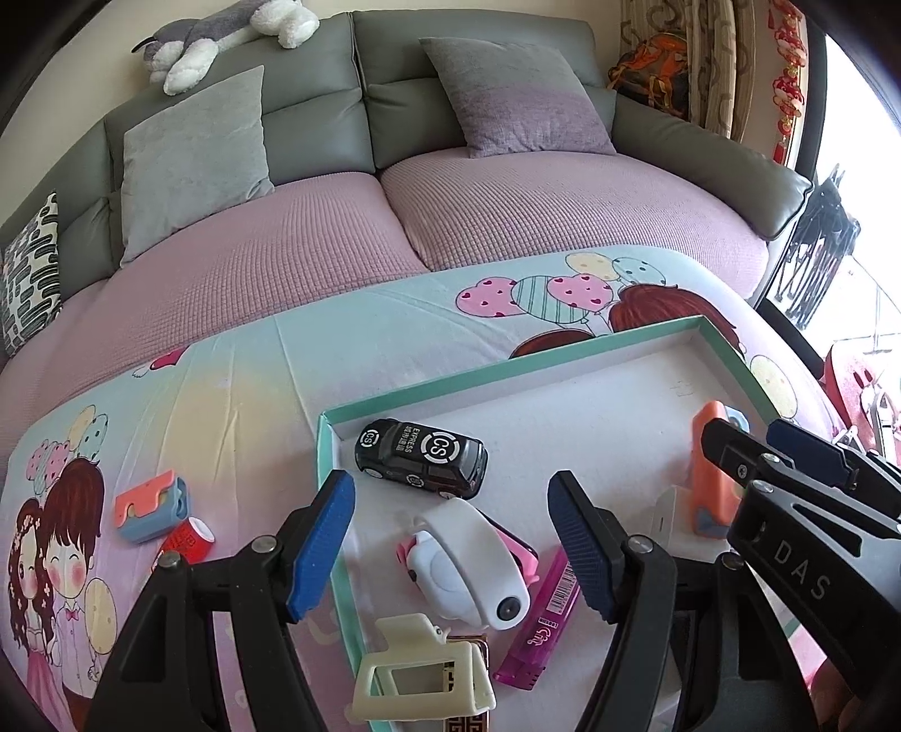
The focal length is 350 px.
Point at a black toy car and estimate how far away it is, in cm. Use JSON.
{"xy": [423, 459], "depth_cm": 16.7}
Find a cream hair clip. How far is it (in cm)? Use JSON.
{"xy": [419, 673], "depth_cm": 12.4}
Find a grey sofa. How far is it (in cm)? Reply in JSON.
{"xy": [360, 113], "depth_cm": 63.6}
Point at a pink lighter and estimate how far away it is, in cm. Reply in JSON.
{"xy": [540, 625], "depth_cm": 12.8}
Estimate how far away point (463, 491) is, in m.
0.170
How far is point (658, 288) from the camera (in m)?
0.286
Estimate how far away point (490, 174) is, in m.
0.504
